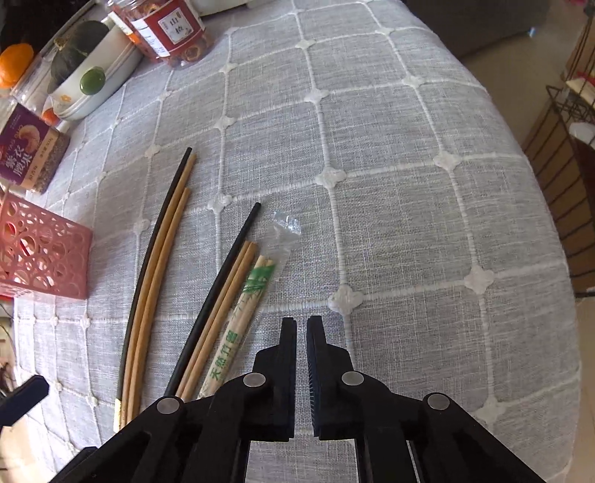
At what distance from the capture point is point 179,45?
7.73 inches

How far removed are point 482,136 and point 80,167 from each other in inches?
15.37

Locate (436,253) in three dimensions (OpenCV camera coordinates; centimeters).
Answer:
(7.2, 0.2, 13.0)

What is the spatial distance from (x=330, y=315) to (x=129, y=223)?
6.72 inches

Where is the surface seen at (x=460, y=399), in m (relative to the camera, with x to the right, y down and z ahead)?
(0.082, 0.076, 0.106)

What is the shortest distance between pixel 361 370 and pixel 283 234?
0.085 meters

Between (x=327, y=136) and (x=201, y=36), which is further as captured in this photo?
(x=201, y=36)

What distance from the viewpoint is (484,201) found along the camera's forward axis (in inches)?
5.02

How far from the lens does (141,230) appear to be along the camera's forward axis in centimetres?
18.4

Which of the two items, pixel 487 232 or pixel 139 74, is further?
pixel 139 74

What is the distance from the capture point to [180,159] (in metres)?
0.191

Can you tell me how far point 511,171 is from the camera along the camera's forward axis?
126 millimetres

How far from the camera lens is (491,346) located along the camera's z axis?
10.8cm

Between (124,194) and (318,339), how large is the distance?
206mm

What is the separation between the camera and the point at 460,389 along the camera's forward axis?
0.352 feet

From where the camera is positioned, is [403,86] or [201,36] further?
[201,36]

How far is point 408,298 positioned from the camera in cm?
12.8

